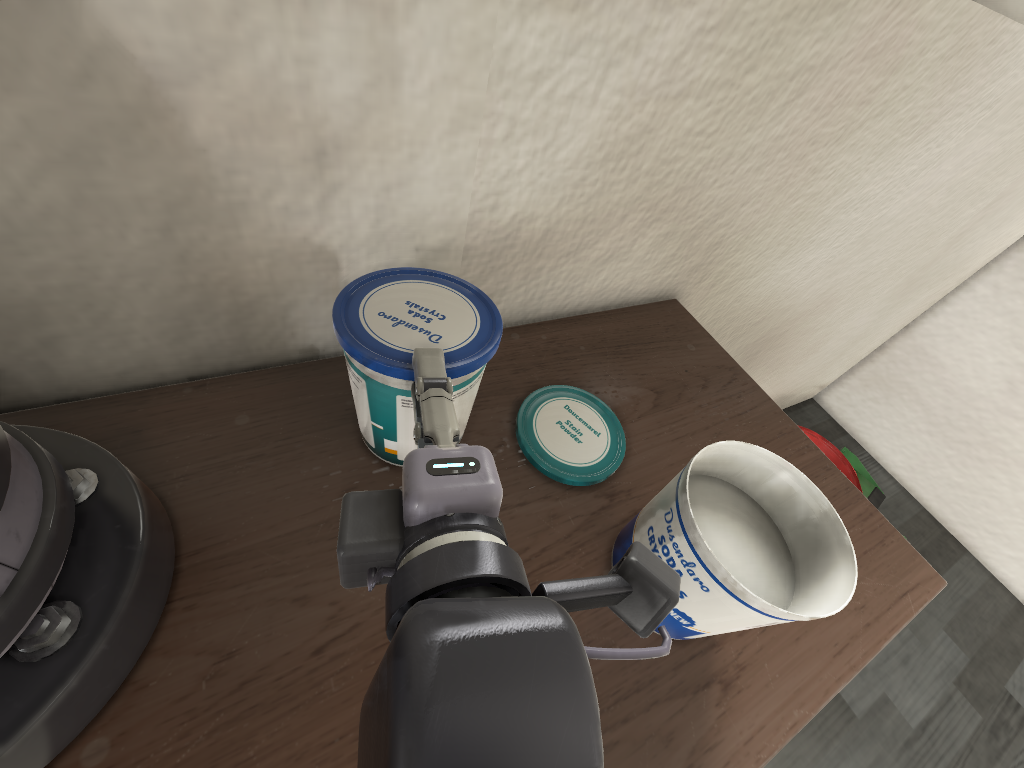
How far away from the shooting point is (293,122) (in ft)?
0.798

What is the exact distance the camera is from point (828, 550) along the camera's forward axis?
251 mm

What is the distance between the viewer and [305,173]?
26.7 cm

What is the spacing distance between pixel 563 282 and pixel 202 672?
1.426 ft

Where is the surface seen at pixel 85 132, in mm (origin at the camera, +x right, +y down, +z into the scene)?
(-219, -129, 209)

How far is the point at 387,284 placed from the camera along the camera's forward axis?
11.23 inches

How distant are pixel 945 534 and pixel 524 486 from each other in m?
1.995

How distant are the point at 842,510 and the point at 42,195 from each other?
66.5 cm

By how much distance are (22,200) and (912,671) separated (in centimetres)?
190.1

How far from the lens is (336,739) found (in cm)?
23.1

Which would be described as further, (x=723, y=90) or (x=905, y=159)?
(x=905, y=159)

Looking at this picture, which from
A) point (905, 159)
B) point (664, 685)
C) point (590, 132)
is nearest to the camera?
point (664, 685)

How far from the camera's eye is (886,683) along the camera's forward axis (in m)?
1.111

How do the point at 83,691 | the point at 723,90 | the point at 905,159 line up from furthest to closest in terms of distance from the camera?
the point at 905,159, the point at 723,90, the point at 83,691

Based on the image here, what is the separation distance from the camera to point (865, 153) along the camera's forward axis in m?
0.526

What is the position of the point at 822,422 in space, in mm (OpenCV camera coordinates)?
(1318, 163, 1731)

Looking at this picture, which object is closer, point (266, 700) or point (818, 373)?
point (266, 700)

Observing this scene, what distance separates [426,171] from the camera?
30.0 centimetres

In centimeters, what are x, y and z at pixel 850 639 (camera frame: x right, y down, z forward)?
(27.7, 20.9, 33.4)

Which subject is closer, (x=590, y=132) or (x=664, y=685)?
(x=664, y=685)

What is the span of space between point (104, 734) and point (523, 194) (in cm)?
43.5

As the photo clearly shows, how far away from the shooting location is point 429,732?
8.4cm

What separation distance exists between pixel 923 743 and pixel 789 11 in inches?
64.17
